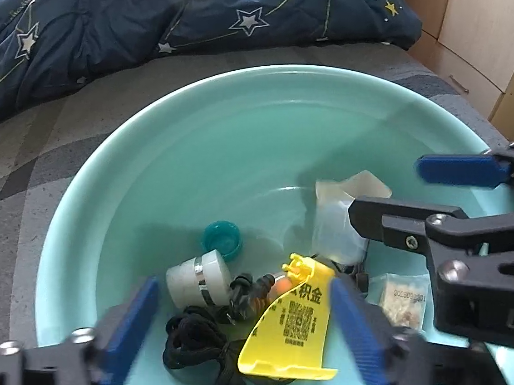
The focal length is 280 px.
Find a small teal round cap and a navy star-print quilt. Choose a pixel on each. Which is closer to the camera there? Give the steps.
Small teal round cap: at (222, 236), depth ≈ 20.4 cm
Navy star-print quilt: at (76, 15), depth ≈ 28.6 cm
Comparison: 20.4 < 28.6
Closer to the camera: small teal round cap
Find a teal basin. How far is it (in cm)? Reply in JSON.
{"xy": [240, 146], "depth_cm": 20.3}
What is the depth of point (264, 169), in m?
0.217
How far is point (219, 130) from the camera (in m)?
0.191
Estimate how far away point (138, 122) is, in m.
0.157
